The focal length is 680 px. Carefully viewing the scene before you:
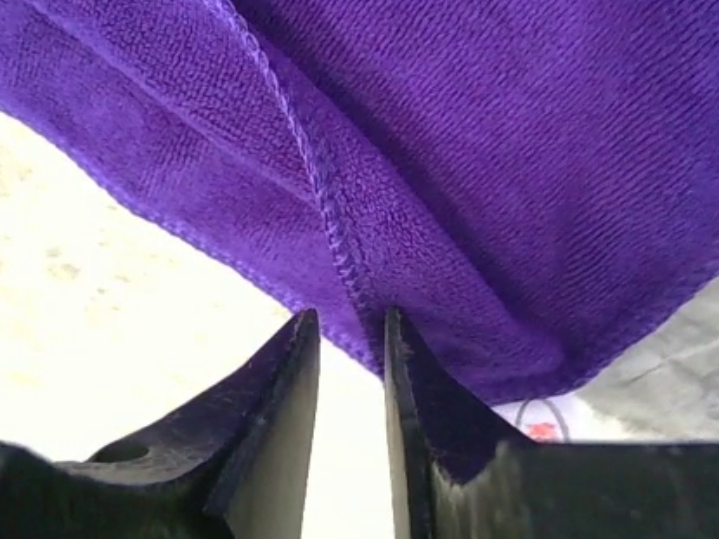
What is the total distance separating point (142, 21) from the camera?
0.463 feet

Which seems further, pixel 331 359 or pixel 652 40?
pixel 331 359

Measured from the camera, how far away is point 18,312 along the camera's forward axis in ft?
0.744

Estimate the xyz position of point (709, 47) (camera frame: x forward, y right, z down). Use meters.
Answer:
(0.109, 0.058, -0.037)

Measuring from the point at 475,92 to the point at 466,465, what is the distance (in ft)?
0.261

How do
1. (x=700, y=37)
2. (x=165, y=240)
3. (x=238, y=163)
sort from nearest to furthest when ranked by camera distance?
(x=700, y=37) → (x=238, y=163) → (x=165, y=240)

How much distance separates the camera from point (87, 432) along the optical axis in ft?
0.819

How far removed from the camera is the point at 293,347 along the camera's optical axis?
0.123 metres

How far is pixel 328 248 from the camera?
16.0cm

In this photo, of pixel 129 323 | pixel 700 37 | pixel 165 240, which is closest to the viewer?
pixel 700 37

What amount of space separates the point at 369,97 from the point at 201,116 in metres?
0.039

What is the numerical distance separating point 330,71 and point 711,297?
9.2 centimetres

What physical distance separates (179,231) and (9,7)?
66mm

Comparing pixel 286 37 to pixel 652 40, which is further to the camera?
pixel 286 37

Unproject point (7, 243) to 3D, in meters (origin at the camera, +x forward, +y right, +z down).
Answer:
(0.210, -0.108, -0.008)

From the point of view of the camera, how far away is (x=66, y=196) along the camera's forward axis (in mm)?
191

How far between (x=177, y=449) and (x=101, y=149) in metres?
0.116

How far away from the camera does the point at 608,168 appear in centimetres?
12.6

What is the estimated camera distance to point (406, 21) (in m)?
0.124

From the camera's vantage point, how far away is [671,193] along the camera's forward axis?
0.124m

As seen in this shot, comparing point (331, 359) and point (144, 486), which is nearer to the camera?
point (144, 486)

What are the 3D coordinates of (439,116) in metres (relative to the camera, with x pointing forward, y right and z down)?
(0.133, 0.016, -0.030)

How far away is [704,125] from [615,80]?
0.68 inches
